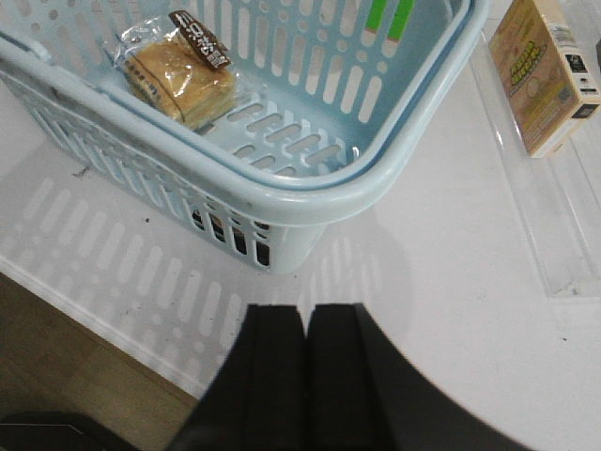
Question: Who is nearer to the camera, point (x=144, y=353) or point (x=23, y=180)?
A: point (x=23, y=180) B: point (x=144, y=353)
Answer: B: point (x=144, y=353)

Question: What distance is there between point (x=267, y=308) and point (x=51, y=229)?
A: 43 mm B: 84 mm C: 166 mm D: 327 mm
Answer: D: 327 mm

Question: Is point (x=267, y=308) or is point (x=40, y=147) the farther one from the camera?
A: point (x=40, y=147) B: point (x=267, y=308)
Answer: A: point (x=40, y=147)

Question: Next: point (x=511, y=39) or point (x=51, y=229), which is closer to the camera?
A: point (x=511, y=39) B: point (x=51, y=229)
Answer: B: point (x=51, y=229)

